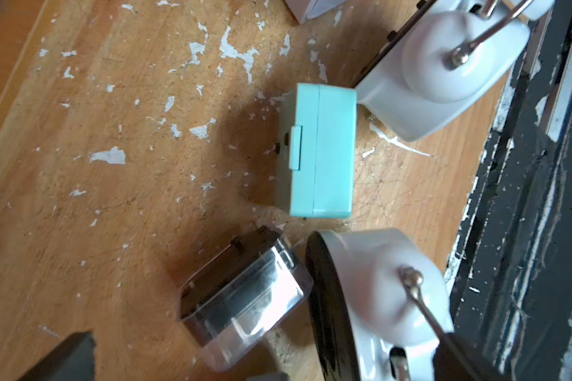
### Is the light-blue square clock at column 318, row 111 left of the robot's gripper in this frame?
Nope

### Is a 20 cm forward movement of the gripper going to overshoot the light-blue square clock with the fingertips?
Yep

